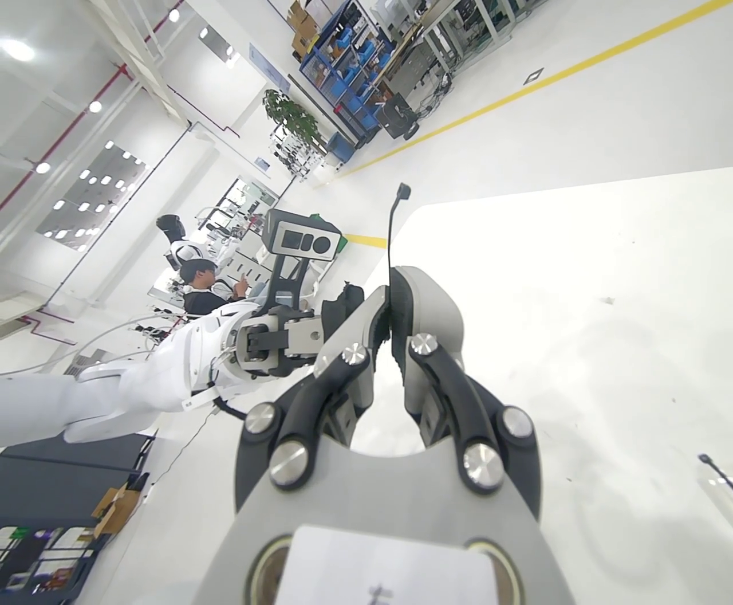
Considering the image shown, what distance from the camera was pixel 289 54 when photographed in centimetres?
390.4

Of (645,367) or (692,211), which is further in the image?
(692,211)

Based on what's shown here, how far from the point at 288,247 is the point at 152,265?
648.7 cm

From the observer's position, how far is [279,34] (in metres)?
3.777

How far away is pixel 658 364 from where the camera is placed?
0.753ft

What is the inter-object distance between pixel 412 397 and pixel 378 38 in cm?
505.0

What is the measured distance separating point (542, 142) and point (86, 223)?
736.5 cm

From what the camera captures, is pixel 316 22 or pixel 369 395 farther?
pixel 316 22

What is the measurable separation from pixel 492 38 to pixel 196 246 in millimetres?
3854

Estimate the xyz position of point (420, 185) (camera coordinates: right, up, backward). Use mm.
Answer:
(293, 906, -2381)

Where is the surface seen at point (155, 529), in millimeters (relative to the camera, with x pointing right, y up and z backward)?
(-2205, -2332, -2396)

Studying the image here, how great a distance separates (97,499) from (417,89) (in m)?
6.742

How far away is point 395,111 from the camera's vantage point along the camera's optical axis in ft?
10.870

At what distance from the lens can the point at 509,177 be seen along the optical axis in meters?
1.550

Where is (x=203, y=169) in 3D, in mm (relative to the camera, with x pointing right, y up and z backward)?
(-3817, 2340, -5255)

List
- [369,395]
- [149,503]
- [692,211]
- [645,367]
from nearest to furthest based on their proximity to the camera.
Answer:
1. [369,395]
2. [645,367]
3. [692,211]
4. [149,503]

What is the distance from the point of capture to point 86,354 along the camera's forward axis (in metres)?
4.184

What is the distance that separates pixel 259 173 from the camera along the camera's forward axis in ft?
18.243

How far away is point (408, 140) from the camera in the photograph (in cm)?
329.9

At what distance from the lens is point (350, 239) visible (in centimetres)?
291.2

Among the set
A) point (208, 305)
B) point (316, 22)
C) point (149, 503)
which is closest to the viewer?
point (208, 305)

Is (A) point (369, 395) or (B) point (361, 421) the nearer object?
(A) point (369, 395)

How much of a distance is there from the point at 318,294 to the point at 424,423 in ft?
9.026
